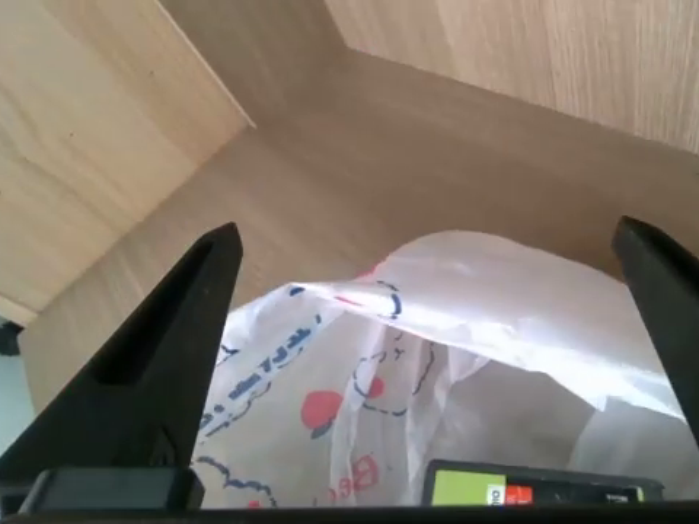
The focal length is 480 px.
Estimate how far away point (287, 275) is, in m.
0.38
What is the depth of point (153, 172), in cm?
50.3
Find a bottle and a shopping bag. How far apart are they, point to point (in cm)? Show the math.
Bottle: at (542, 485), depth ≈ 19.5 cm
Shopping bag: at (358, 363), depth ≈ 27.5 cm
Difference across the image ≈ 8.7 cm
Depth difference = 27.5 - 19.5 = 8.0 cm
Total distance = √(difference across the image² + depth difference²) = √(8.7² + 8.0²) = 11.8 cm
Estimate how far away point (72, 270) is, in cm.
49.8
